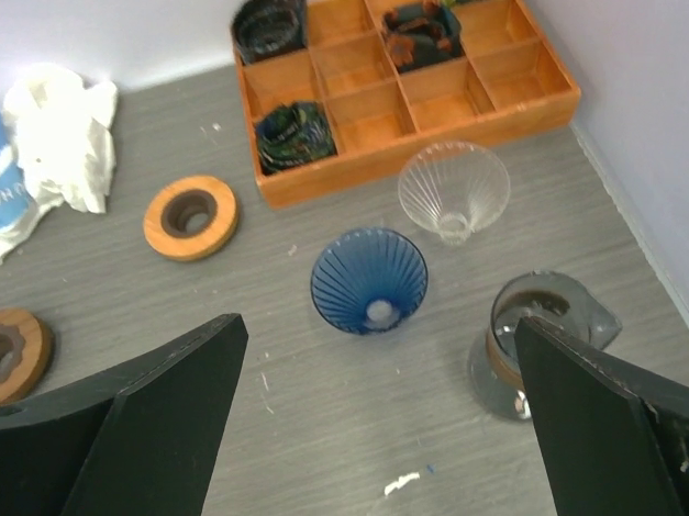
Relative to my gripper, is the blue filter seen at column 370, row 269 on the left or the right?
Left.
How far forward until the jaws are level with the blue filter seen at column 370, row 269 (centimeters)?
19.2 centimeters.
